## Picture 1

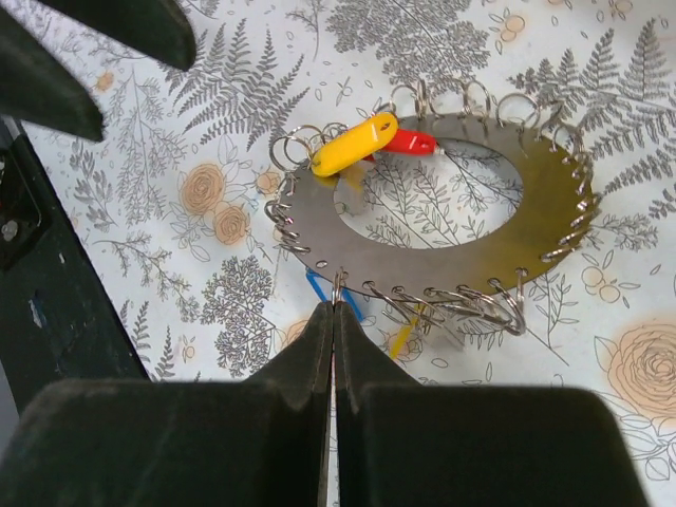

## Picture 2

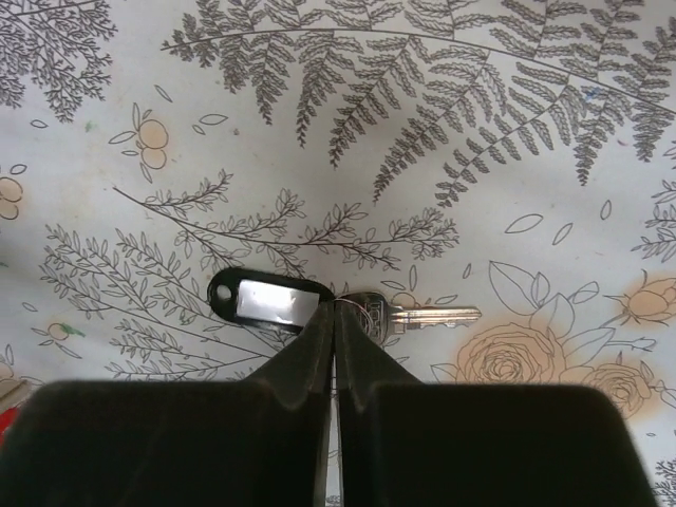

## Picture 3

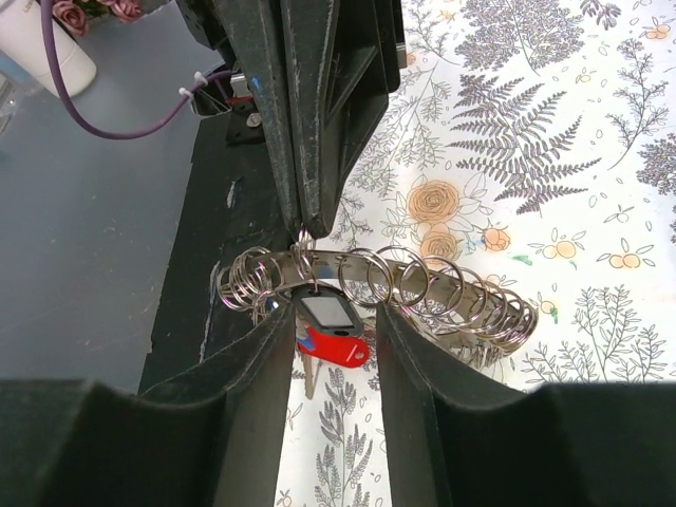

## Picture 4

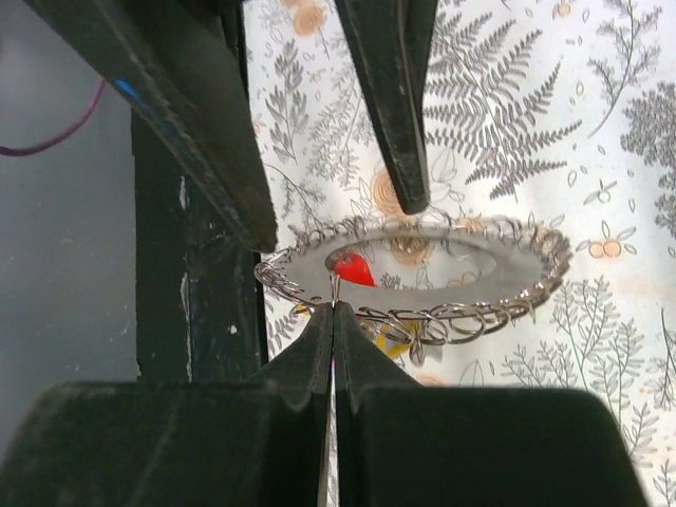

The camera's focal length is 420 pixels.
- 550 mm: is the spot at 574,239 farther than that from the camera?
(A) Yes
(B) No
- (B) No
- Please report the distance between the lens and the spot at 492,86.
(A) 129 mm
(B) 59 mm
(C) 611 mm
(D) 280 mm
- (D) 280 mm
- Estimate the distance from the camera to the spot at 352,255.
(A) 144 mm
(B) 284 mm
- (B) 284 mm
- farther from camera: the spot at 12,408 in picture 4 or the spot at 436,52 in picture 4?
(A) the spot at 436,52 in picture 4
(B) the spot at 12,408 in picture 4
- (B) the spot at 12,408 in picture 4
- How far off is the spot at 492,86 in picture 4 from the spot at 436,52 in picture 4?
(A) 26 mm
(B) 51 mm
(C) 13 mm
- (B) 51 mm
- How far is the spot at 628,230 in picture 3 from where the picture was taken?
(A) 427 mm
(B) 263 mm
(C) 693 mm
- (B) 263 mm
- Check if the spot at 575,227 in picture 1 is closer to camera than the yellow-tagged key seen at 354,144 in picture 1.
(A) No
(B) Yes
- (B) Yes
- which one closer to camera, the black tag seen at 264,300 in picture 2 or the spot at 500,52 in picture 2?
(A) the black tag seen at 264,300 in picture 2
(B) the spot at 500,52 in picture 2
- (B) the spot at 500,52 in picture 2
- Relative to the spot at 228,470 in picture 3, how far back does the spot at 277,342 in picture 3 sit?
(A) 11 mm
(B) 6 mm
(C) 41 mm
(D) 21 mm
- (C) 41 mm
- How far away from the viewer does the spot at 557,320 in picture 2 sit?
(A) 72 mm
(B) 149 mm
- (B) 149 mm
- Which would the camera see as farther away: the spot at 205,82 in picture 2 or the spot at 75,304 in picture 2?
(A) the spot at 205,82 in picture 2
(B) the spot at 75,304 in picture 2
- (B) the spot at 75,304 in picture 2
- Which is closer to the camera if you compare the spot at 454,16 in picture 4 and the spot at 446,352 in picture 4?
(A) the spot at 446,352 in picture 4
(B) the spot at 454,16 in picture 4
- (A) the spot at 446,352 in picture 4
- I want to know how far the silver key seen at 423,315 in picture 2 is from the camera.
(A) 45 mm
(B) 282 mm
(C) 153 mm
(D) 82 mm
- (C) 153 mm
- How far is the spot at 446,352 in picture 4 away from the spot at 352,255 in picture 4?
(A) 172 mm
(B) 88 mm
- (B) 88 mm
